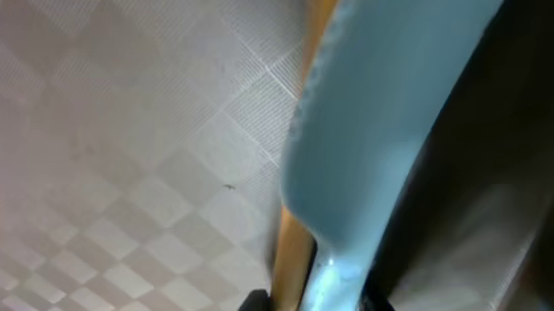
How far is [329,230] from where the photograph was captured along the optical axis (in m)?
0.085

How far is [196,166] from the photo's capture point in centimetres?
9.0

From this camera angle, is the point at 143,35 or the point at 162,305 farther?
the point at 162,305

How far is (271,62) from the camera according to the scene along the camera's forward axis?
0.228 feet

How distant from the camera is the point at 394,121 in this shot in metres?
0.071

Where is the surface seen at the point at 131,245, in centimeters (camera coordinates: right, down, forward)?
(-3.8, 2.4, 11.6)

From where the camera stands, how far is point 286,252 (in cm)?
9.3

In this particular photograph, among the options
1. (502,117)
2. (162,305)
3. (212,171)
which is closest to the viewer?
(502,117)

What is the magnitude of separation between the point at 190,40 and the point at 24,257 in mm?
106

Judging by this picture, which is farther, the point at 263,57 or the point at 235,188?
the point at 235,188

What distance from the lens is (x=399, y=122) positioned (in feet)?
0.233

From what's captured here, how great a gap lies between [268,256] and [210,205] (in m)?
0.018

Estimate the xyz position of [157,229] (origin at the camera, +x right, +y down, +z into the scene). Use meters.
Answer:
(-0.029, 0.018, 0.108)

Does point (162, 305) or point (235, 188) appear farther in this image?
point (162, 305)

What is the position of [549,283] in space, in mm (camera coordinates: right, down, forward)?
(56, 26, 82)

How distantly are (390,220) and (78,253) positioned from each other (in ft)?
0.300

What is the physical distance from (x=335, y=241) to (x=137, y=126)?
0.046 metres

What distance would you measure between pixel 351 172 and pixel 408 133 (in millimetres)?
12

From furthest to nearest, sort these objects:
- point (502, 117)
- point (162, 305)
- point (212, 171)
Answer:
point (162, 305)
point (212, 171)
point (502, 117)

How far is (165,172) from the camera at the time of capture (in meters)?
0.094

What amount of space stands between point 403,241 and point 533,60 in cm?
4.5

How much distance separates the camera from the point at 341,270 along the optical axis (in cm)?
9.1

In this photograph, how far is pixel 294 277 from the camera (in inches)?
3.77
